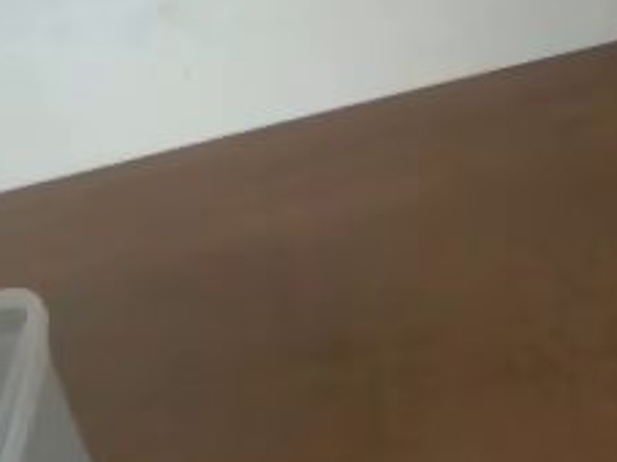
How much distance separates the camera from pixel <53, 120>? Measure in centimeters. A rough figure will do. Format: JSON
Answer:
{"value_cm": 63}
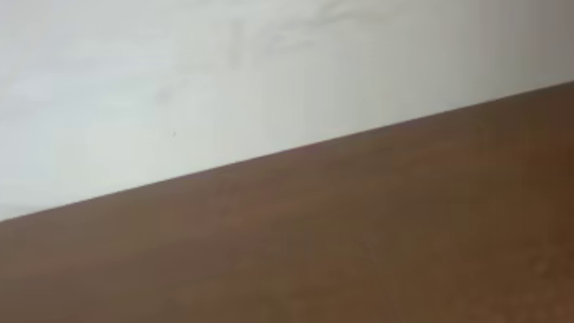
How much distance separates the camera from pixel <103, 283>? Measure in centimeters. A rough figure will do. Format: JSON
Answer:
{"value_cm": 46}
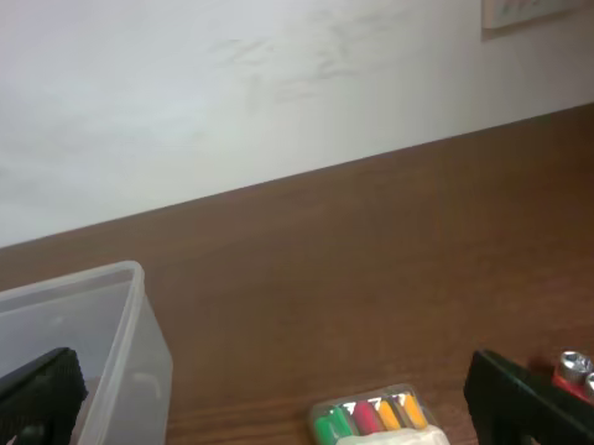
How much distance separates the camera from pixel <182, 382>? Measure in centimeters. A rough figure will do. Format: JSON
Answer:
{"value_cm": 32}
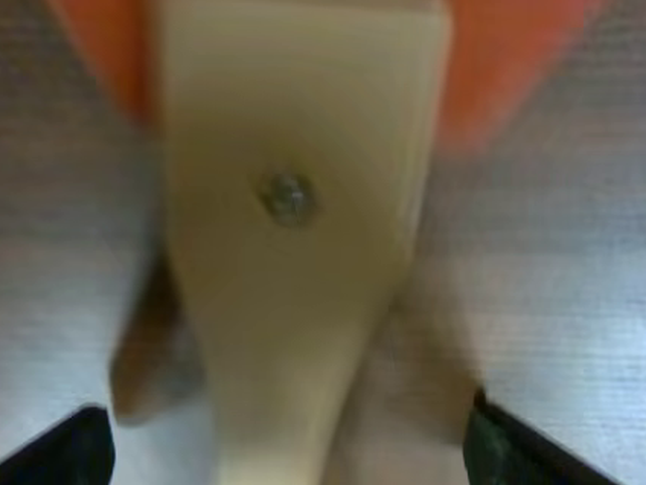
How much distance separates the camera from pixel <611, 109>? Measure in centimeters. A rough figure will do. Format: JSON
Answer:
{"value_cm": 8}
